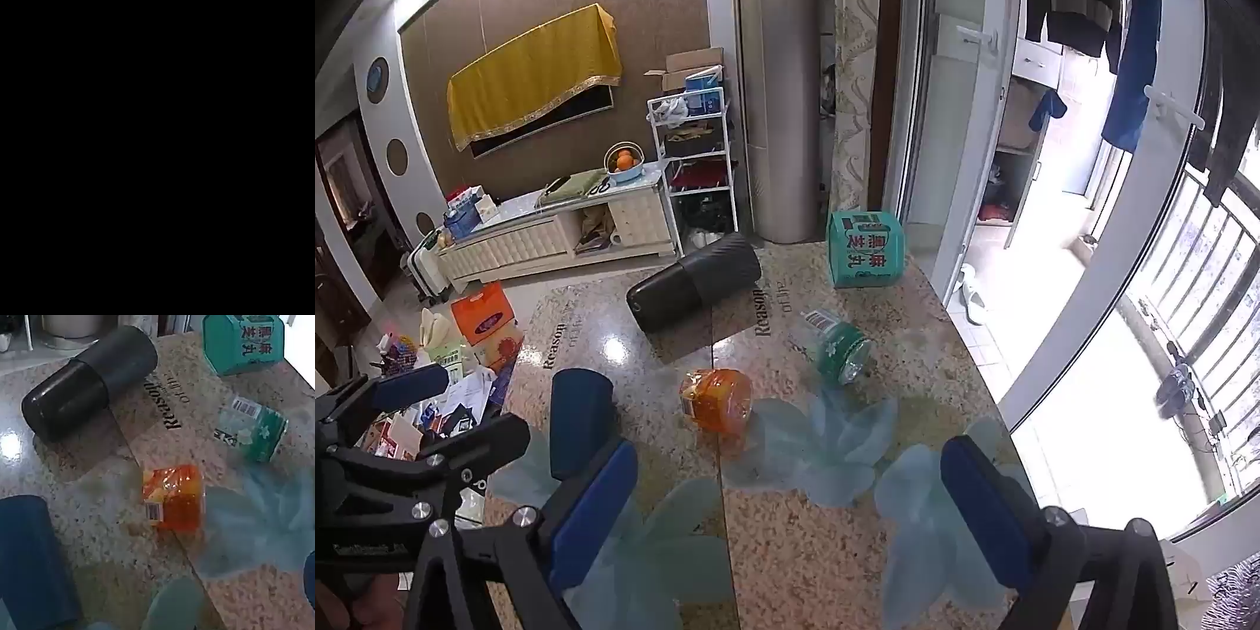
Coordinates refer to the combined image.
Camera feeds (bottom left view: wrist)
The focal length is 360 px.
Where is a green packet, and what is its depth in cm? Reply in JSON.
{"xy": [252, 427], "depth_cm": 40.3}
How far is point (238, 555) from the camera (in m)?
0.365
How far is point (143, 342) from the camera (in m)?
0.447
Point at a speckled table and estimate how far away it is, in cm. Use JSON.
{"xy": [225, 620], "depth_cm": 32.0}
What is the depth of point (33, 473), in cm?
39.6
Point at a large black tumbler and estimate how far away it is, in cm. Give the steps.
Position in the image: (89, 382)
Opposite edges: (72, 358), (107, 407)
Span in the image = sqrt((107 - 72)**2 + (407 - 358)**2) = 60 px
Actual span ~ 7.3 cm
Distance from the camera = focal length * actual span / span in the image = 360 * 7.3 / 60 = 43.8 cm
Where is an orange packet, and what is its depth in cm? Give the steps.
Position in the image: (174, 498)
Opposite edges: (172, 466), (172, 531)
Span in the image = 531 - 466 = 65 px
Actual span ~ 6.4 cm
Distance from the camera = focal length * actual span / span in the image = 360 * 6.4 / 65 = 35.4 cm
